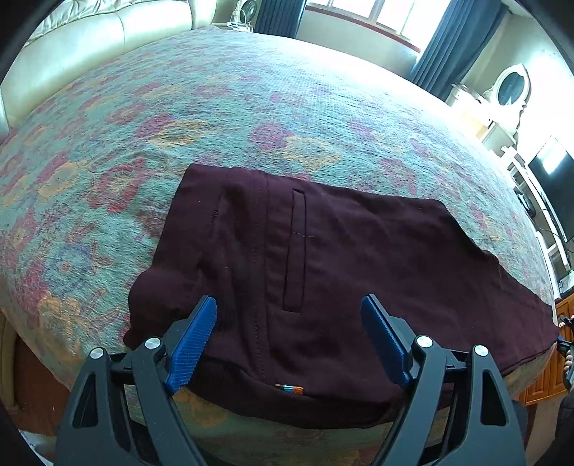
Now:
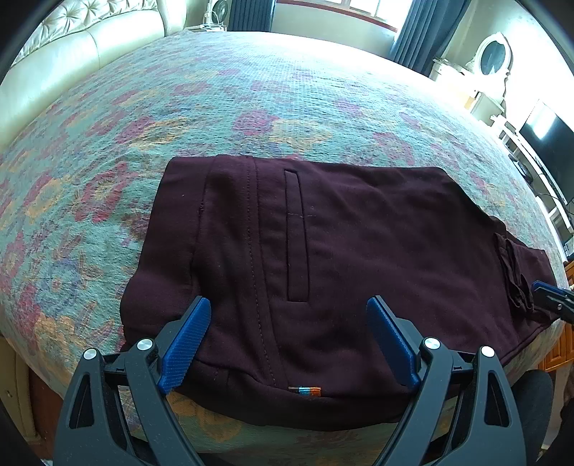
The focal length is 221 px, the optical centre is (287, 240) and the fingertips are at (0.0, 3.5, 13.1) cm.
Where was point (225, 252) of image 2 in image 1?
[232, 259]
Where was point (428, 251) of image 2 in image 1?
[414, 278]
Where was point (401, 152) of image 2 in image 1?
[406, 180]
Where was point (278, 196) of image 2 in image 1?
[284, 215]
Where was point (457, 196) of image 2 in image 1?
[451, 230]
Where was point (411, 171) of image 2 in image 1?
[411, 201]
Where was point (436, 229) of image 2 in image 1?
[426, 260]
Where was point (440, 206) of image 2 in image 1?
[432, 237]
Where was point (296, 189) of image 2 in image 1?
[301, 210]
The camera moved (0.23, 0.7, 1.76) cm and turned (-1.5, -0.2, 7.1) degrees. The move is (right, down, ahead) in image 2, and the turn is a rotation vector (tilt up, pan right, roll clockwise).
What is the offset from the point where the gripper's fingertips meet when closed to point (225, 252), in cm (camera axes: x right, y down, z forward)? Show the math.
Same point in image 1: (232, 259)
Lens distortion: too large to triangulate
Estimated depth ≈ 12.5 cm
Right of the camera = (x - centre x) * depth / focal length = (225 - 287) * 12.5 / 221 = -3.5 cm
Down from the camera = (y - centre y) * depth / focal length = (252 - 240) * 12.5 / 221 = 0.7 cm
From the fingertips = (right, down, depth) - fingertips = (-3.5, 0.7, 12.5) - (0.0, 3.5, 13.1) = (-3.5, -2.8, -0.6) cm
Between the fingers? no
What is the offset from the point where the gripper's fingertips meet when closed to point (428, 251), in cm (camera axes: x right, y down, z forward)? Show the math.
Same point in image 1: (414, 278)
Lens distortion: too large to triangulate
Estimated depth ≈ 15.9 cm
Right of the camera ≈ 11.9 cm
Down from the camera ≈ 0.9 cm
From the fingertips = (right, down, depth) - fingertips = (11.9, 0.9, 15.9) - (0.0, 3.5, 13.1) = (11.9, -2.6, 2.8) cm
Between the fingers? no
